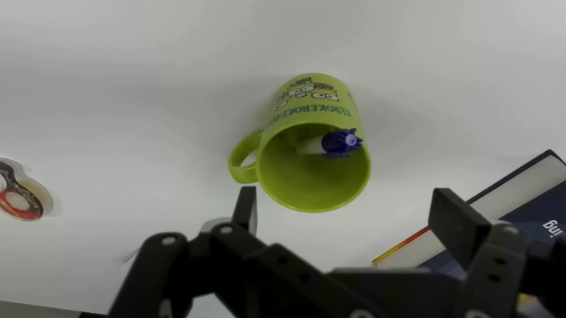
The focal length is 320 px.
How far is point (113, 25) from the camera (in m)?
0.29
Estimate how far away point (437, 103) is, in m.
0.31
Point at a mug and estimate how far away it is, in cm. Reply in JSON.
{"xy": [313, 182], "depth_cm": 29.4}
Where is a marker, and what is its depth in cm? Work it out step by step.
Location: (333, 145)
Endpoints: (326, 133), (332, 157)
Apparent span = √((332 - 326)² + (157 - 133)²) = 25 px
Actual span ≈ 1.8 cm
Distance = focal length · actual span / apparent span = 320 · 1.8 / 25 = 23.0 cm
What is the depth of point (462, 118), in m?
0.32
